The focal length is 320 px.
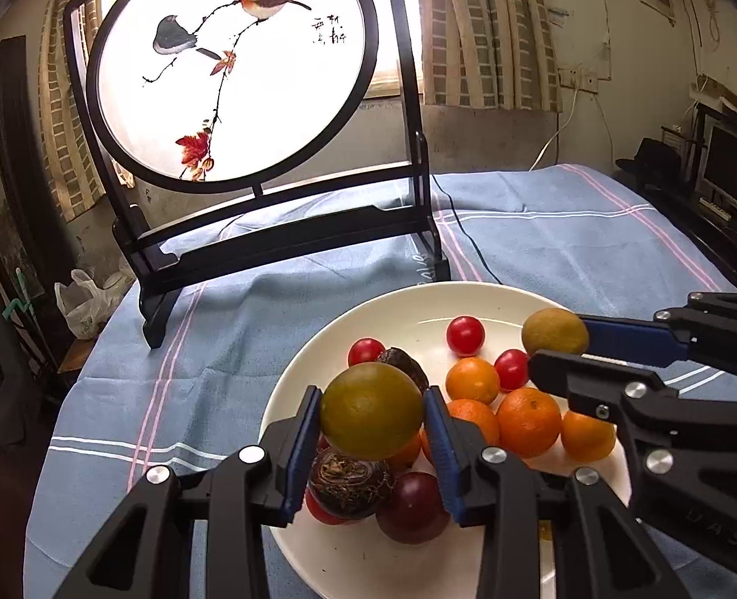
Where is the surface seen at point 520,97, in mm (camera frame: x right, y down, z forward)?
(416, -570, 682)

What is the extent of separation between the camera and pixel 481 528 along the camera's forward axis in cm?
13.7

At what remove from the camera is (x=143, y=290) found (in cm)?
31.0

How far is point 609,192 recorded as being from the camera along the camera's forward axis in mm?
438

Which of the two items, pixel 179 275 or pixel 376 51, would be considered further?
pixel 179 275

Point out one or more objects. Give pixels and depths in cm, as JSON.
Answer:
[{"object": "smaller greenish fruit", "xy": [554, 331], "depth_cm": 10.5}, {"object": "green-yellow fruit", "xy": [370, 410], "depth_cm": 10.2}, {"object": "framed bird screen", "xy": [232, 78], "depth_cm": 22.7}, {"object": "blue cloth", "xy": [556, 234], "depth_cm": 36.3}]

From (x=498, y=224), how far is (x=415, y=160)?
0.163m

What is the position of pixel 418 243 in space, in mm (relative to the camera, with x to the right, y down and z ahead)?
(58, -65, 365)

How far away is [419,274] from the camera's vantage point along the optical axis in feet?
1.110

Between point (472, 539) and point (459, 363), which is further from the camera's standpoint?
point (459, 363)

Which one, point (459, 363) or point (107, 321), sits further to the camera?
point (107, 321)

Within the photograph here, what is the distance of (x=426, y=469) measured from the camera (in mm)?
169

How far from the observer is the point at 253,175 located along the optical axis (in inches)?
11.51

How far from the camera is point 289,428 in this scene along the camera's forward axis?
9.1 cm

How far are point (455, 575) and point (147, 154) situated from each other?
1.385ft

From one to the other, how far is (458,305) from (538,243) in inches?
7.17

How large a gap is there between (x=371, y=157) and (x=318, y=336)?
861 millimetres

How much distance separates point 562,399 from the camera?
0.186 meters
